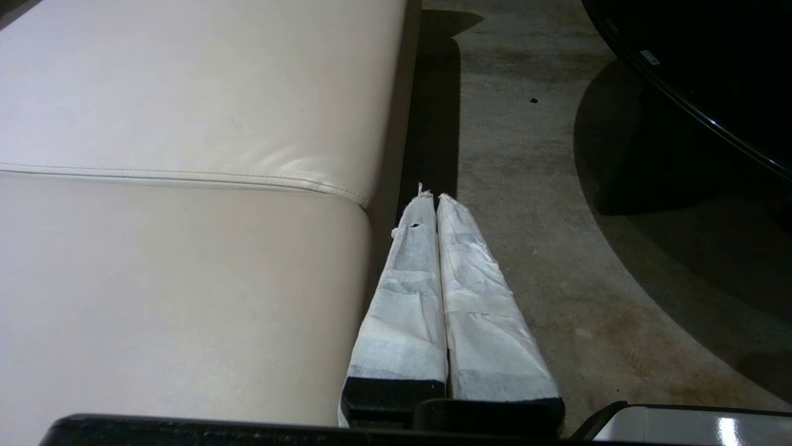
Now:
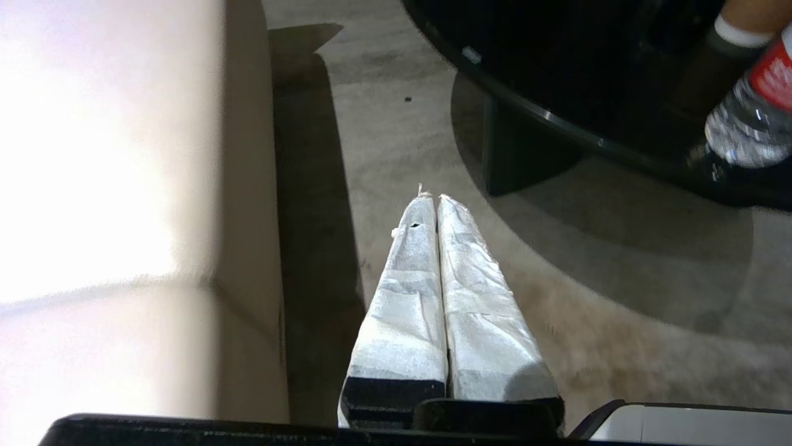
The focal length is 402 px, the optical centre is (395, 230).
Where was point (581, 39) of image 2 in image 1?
[775, 63]
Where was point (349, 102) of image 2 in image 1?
[475, 91]
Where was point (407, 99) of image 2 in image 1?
[533, 100]
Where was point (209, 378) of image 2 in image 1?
[359, 286]
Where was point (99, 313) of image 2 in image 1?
[278, 207]
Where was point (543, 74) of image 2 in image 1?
[724, 90]
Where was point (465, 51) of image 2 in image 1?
[643, 53]
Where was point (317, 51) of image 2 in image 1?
[454, 37]
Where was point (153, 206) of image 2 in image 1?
[332, 131]
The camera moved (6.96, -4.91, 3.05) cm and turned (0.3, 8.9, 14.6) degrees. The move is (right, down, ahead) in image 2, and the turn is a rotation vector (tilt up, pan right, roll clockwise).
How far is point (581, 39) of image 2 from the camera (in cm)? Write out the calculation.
Match in image 1: (775, 63)
Lens distortion: small
With the camera's turn undone = (775, 63) rotated by (-0.3, -8.9, -14.6) degrees = (626, 11)
Disparity in x = 626 − 581 = 45 px
Pixels from centre = 626 − 395 = 231 px
Depth = (focal length × move right − pixels from centre × move ahead) ÷ disparity = (402 × 6.96 − 231 × 3.05) ÷ 45 = (2797.92 − 704.55) ÷ 45 = 2093.37 ÷ 45 = 46.5 cm
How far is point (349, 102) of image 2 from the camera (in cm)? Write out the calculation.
Match in image 1: (475, 91)
Lens distortion: small
With the camera's turn undone = (475, 91) rotated by (-0.3, -8.9, -14.6) degrees = (376, 87)
Disparity in x = 376 − 349 = 27 px
Pixels from centre = 376 − 395 = -19 px
Depth = (focal length × move right − pixels from centre × move ahead) ÷ disparity = (402 × 6.96 − (-19) × 3.05) ÷ 27 = (2797.92 − (-57.95)) ÷ 27 = 2855.87 ÷ 27 = 105.8 cm
